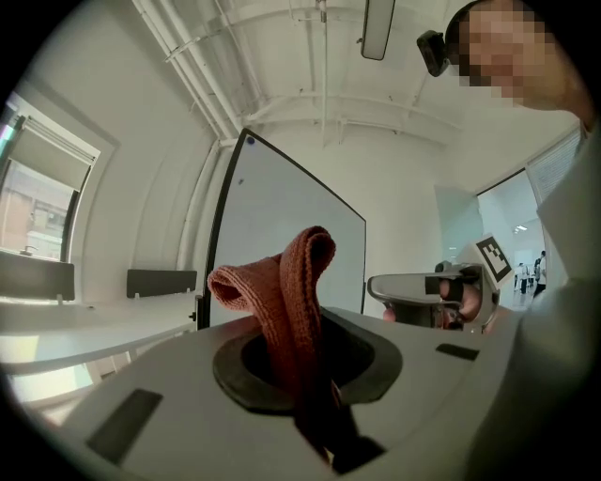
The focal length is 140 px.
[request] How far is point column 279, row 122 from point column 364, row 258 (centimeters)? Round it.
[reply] 256
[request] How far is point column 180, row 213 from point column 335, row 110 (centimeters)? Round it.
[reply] 242
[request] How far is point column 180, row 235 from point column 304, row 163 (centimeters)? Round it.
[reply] 180
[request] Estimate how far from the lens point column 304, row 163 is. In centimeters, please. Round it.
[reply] 183
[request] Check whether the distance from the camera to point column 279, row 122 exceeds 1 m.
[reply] Yes.
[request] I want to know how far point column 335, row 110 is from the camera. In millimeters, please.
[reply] 1580
